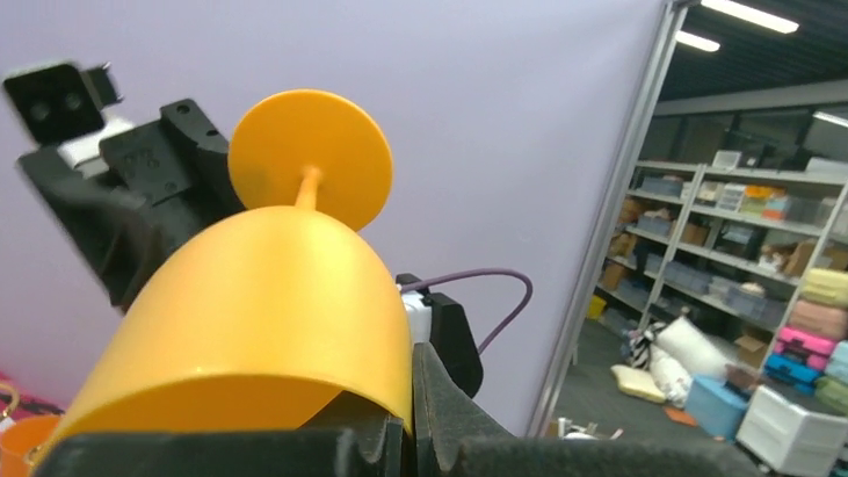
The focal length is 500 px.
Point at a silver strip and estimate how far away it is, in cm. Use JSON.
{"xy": [628, 157], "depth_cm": 83.5}
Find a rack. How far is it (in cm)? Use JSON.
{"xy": [805, 185], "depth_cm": 376.6}
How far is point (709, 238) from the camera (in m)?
4.468
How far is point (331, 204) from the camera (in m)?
0.228
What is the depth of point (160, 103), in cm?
73.6
